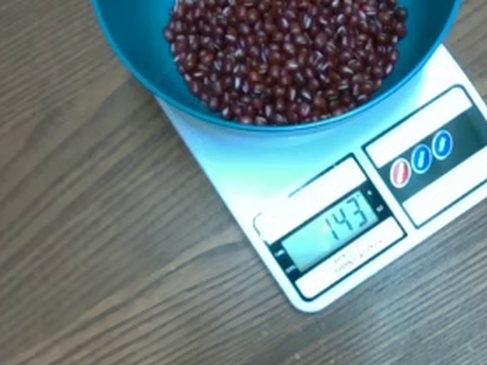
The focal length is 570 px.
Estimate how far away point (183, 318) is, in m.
0.326
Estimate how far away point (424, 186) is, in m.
0.318
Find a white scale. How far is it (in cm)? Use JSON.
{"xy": [341, 192], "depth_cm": 31.5}
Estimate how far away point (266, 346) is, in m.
0.323
